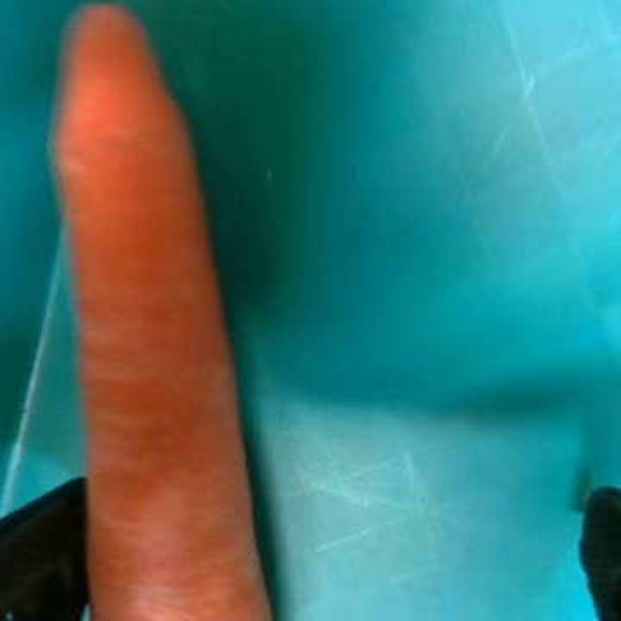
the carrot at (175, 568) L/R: left
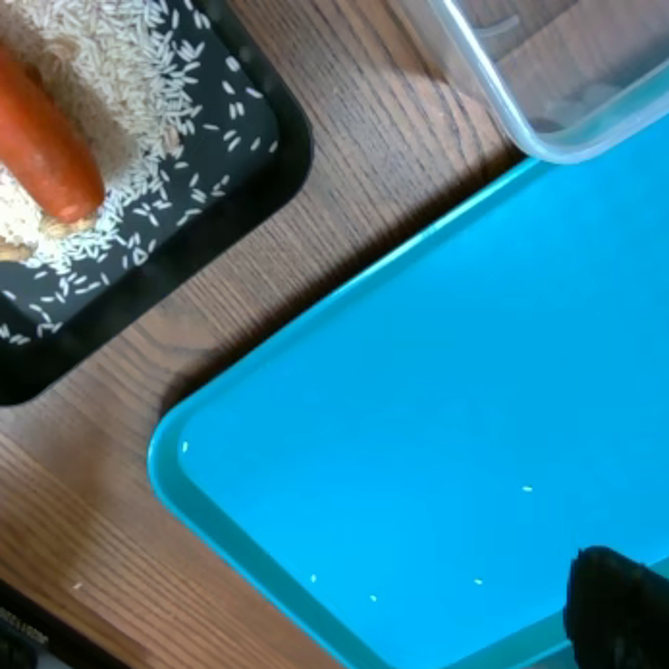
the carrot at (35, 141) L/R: left
